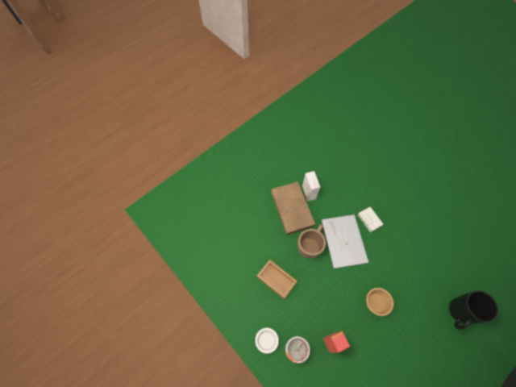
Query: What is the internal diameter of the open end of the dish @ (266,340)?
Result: approx. 52mm
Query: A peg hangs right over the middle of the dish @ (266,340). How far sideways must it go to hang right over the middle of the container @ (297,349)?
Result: approx. 83mm
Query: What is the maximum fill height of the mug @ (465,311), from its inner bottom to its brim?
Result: approx. 93mm
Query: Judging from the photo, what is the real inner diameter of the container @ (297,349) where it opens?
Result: approx. 55mm
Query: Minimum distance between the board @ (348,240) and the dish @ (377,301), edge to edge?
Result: approx. 82mm
